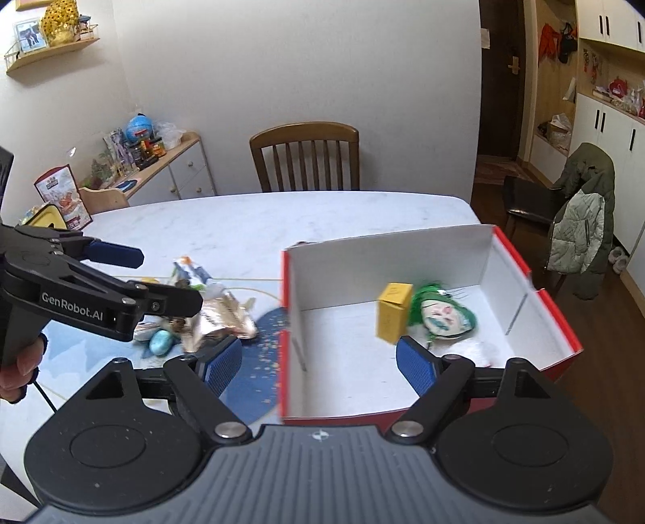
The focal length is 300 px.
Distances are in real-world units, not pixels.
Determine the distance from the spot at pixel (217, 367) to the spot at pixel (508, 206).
about 140.5 centimeters

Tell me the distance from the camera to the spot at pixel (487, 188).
about 219.2 centimeters

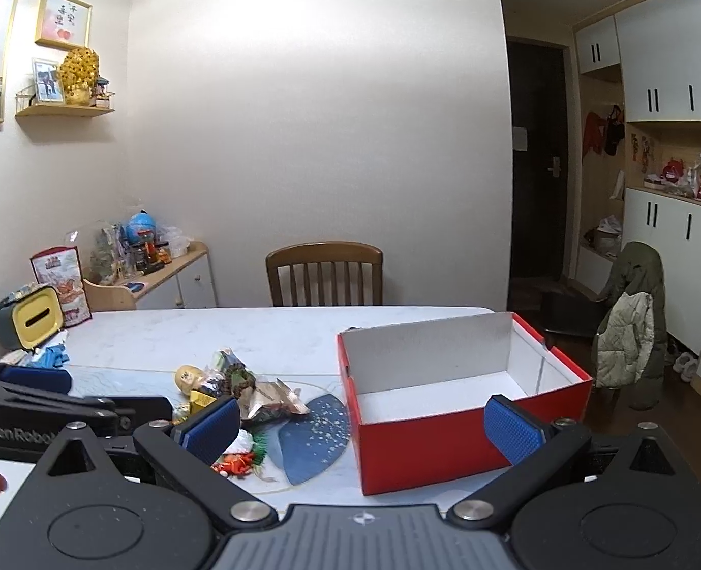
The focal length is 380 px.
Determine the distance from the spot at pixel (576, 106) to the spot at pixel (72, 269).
about 345.5 centimeters

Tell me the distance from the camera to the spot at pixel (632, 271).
about 125.0 centimeters

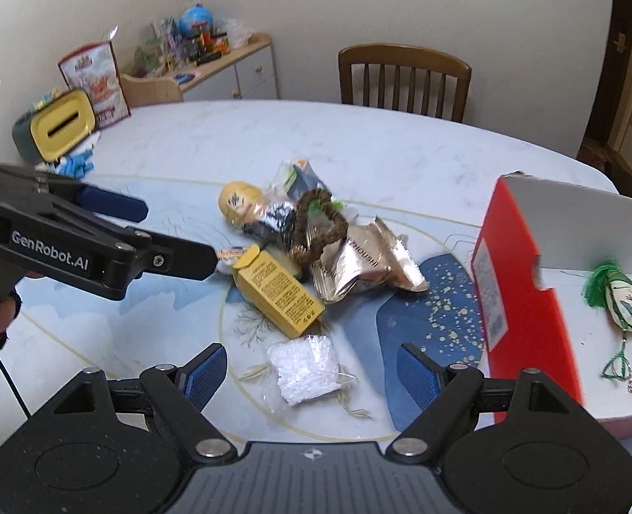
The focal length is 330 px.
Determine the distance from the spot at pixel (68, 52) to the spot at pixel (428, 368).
about 110.1 centimeters

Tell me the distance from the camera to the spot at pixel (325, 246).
about 29.8 centimeters

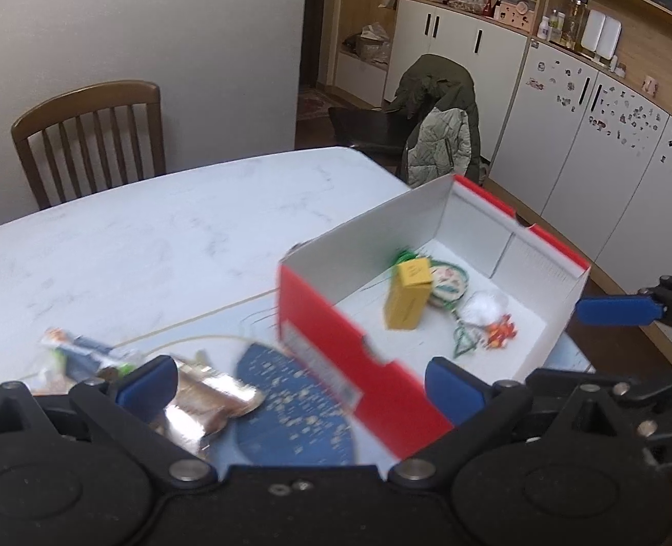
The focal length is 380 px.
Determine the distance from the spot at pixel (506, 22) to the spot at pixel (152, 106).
about 196.7 centimeters

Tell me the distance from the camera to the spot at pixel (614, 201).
about 147.0 centimeters

